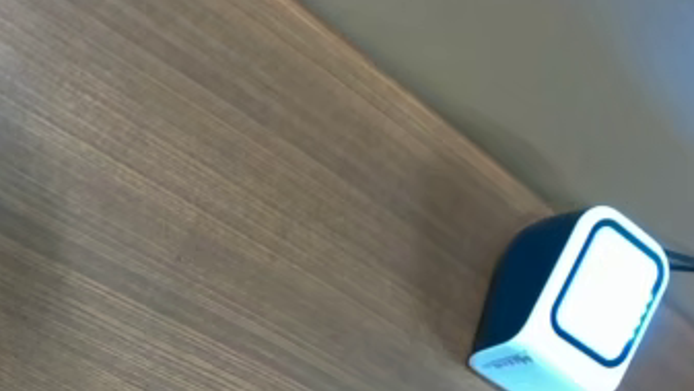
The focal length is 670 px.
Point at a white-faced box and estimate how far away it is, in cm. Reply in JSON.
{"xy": [577, 287], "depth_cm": 42.5}
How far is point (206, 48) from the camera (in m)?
0.43
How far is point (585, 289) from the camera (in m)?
0.43
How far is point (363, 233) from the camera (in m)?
0.45
